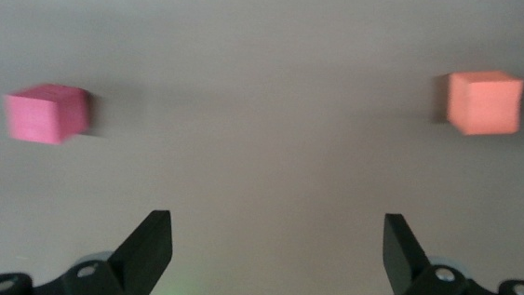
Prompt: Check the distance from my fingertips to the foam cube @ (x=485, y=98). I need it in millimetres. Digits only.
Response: 338

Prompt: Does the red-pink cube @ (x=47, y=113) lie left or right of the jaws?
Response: left

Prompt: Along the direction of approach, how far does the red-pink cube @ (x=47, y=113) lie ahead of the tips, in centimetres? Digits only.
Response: 28

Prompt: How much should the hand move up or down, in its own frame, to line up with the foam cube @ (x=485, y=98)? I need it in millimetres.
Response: up by 39

